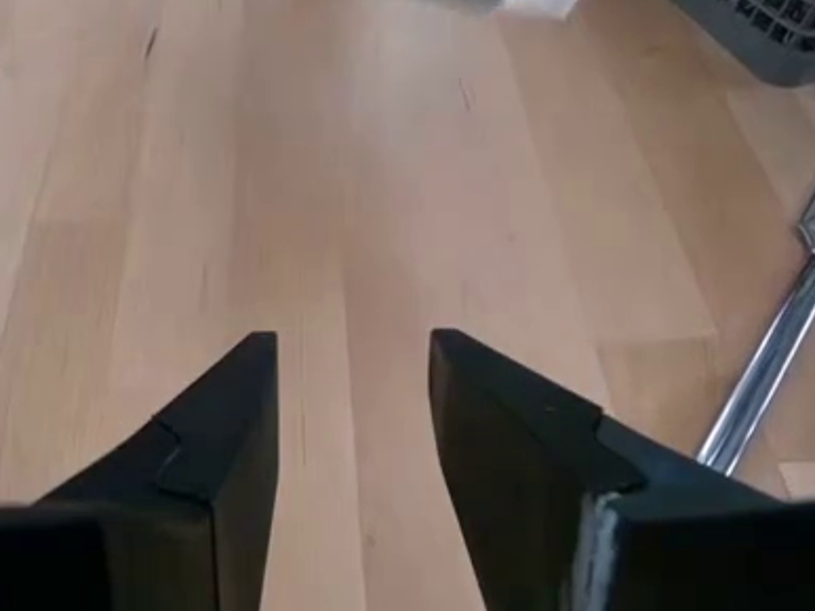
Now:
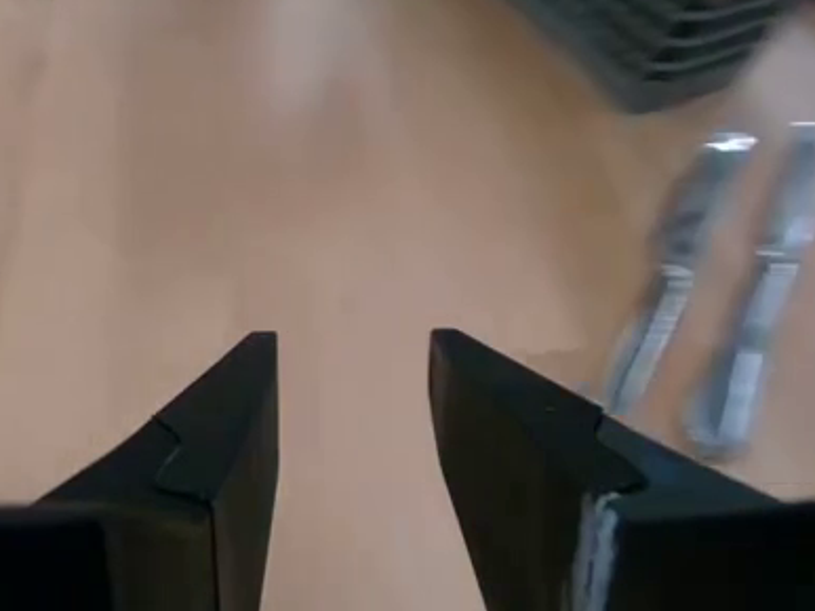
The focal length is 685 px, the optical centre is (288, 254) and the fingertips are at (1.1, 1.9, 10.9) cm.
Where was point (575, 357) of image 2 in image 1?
[712, 348]
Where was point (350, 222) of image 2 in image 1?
[466, 202]
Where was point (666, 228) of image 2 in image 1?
out of view
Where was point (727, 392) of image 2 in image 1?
out of view
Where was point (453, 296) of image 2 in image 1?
[576, 280]
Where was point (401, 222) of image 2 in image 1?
[520, 202]
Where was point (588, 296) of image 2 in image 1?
[728, 283]
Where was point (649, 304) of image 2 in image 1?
[796, 293]
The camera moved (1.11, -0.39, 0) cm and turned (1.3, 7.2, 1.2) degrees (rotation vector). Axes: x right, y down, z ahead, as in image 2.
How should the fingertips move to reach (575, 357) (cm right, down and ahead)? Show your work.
Same point in image 1: (712, 348)
Lens distortion: small
With the camera's turn undone = (712, 348) rotated by (-1.3, -7.2, -1.2) degrees = (604, 350)
Disparity in x = 604 - 575 = 29 px
Pixels from centre = 604 - 288 = 316 px
Depth = (focal length · move right - pixels from centre · move ahead) / disparity = (685 · 1.11 - 316 · 0) / 29 = (760.35 - 0) / 29 = 760.35 / 29 = 26.2 cm
Right of the camera = (x - centre x) · depth / focal length = (575 - 288) · 26.2 / 685 = 11.0 cm
Down from the camera = (y - centre y) · depth / focal length = (357 - 254) · 26.2 / 685 = 3.9 cm
Offset = (right, down, depth) - fingertips = (11.0, 3.9, 26.2) - (1.1, 1.9, 10.9) = (9.9, 2.0, 15.3) cm
If I closed now, would that point be between the fingertips? no
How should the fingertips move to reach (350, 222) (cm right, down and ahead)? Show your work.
Same point in image 1: (466, 202)
Lens distortion: small
With the camera's turn undone = (466, 202) rotated by (-1.3, -7.2, -1.2) degrees = (375, 216)
Disparity in x = 375 - 350 = 25 px
Pixels from centre = 375 - 288 = 87 px
Depth = (focal length · move right - pixels from centre · move ahead) / disparity = (685 · 1.11 - 87 · 0) / 25 = (760.35 - 0) / 25 = 760.35 / 25 = 30.4 cm
Right of the camera = (x - centre x) · depth / focal length = (350 - 288) · 30.4 / 685 = 2.8 cm
Down from the camera = (y - centre y) · depth / focal length = (222 - 254) · 30.4 / 685 = -1.4 cm
Offset = (right, down, depth) - fingertips = (2.8, -1.4, 30.4) - (1.1, 1.9, 10.9) = (1.7, -3.3, 19.5) cm
If I closed now, would that point be between the fingertips? no
